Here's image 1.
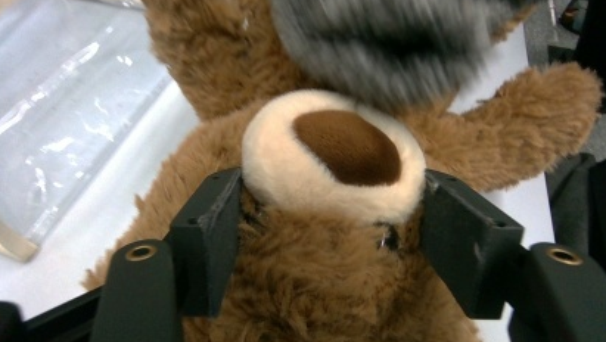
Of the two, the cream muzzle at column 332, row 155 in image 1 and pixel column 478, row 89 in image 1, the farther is pixel column 478, row 89 in image 1.
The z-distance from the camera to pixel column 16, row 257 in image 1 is 18.4 centimeters.
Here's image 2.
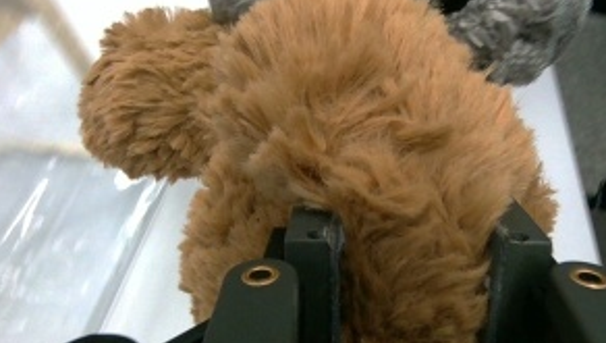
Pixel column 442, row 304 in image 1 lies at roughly 9.2 centimeters from the camera.
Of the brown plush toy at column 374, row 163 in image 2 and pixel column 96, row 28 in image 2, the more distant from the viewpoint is pixel column 96, row 28 in image 2.
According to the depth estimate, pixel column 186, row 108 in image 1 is 25.0 centimeters from the camera.
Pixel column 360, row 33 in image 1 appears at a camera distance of 10.7 centimeters.
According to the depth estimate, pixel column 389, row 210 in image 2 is 8.4 centimeters from the camera.
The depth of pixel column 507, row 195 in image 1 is 21.1 centimeters.
